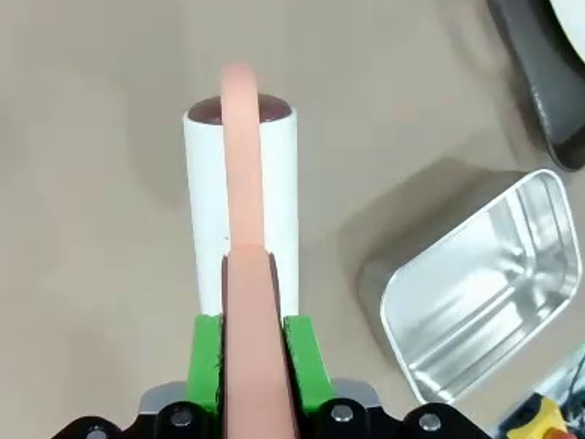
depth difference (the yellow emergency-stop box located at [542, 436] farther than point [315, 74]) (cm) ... 30.2
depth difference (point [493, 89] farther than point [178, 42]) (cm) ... 9.3
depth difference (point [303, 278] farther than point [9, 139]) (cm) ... 8.7
